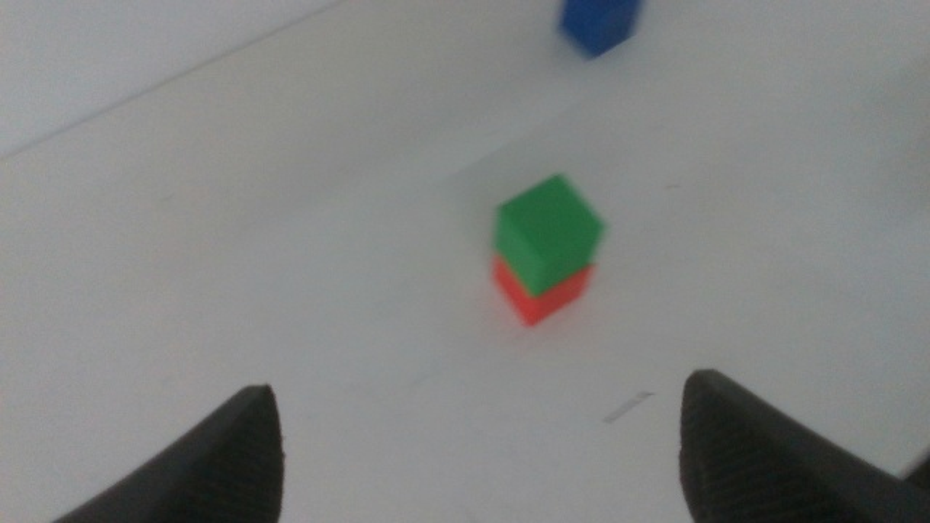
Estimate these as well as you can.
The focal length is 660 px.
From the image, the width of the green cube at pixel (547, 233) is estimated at 67 mm.
